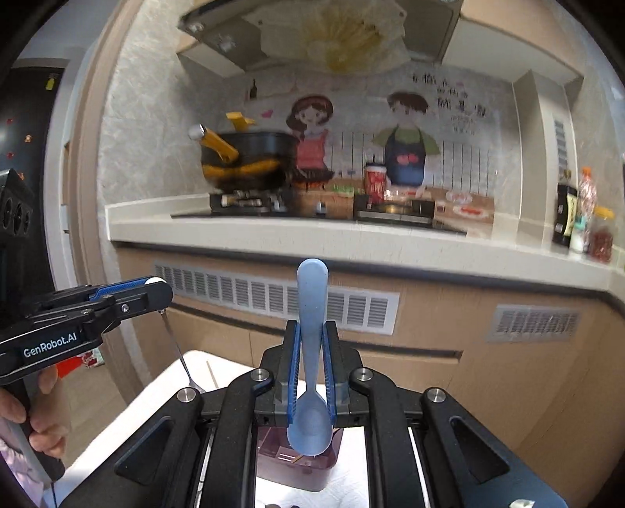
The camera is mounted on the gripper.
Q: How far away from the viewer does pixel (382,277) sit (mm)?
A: Around 385 millimetres.
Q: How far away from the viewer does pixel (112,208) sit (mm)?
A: Around 536 millimetres.
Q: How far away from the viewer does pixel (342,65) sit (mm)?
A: Around 662 millimetres.
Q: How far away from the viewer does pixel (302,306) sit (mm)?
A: Around 119 millimetres.
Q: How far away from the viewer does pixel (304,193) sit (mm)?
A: Around 940 millimetres.
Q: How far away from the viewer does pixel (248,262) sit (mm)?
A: Around 448 millimetres.
